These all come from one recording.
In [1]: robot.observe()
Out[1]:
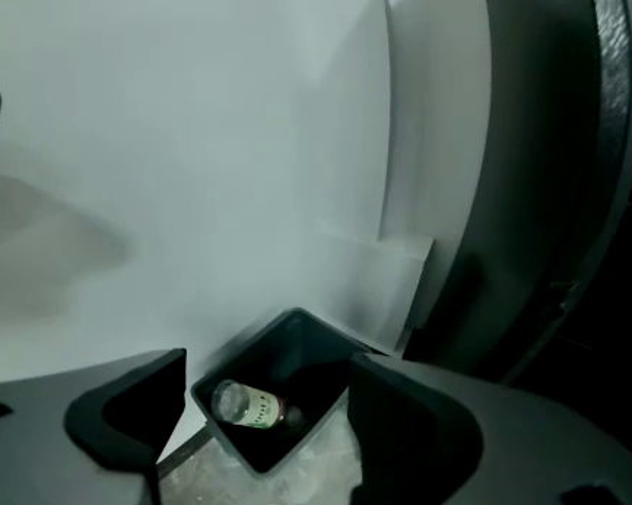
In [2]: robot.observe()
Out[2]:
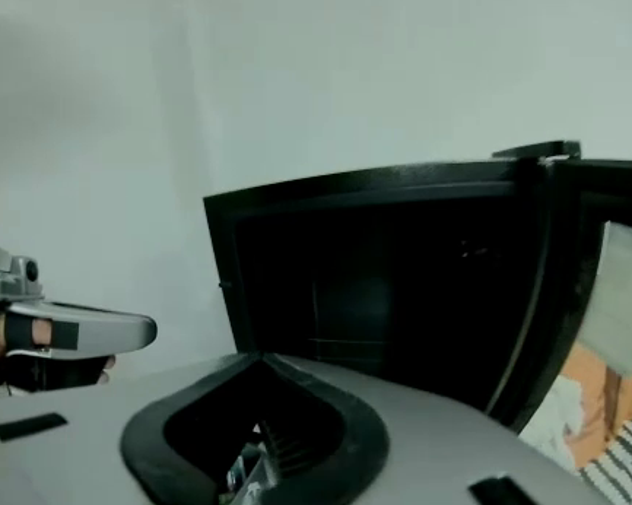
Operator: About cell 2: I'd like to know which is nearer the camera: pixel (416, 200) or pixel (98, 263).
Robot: Pixel (416, 200)
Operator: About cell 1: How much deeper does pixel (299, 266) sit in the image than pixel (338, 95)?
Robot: 6.1 inches
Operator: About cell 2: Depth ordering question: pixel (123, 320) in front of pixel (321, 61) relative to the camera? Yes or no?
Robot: Yes
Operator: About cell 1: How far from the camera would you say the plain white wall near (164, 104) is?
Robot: 7.2 inches
